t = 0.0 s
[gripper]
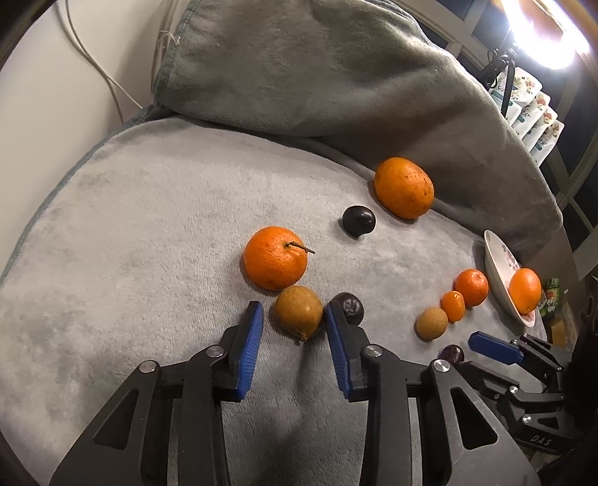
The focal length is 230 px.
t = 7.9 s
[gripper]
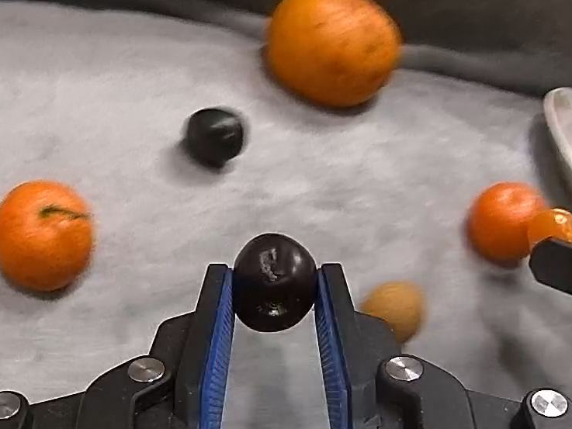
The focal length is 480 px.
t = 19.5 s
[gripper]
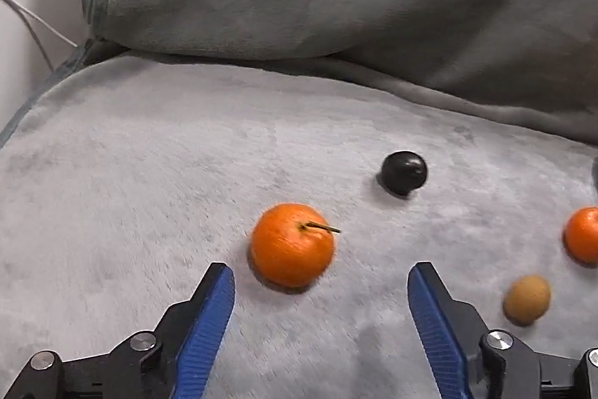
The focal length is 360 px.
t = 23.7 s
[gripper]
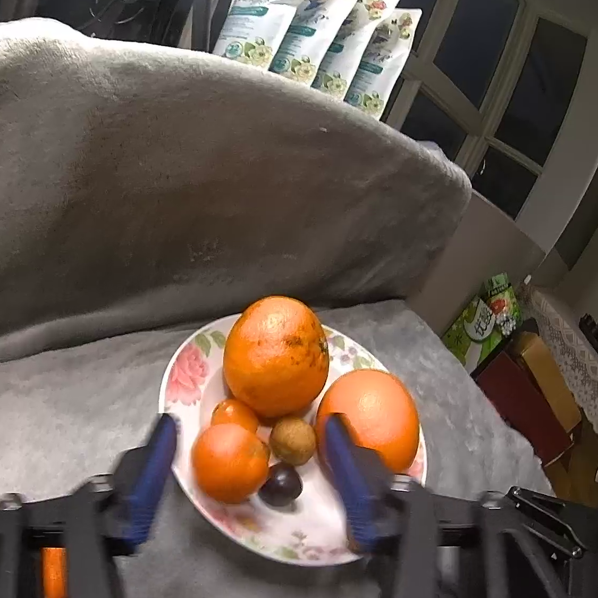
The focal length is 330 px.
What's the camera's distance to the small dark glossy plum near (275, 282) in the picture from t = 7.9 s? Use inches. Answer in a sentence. It's 4.3 inches away.
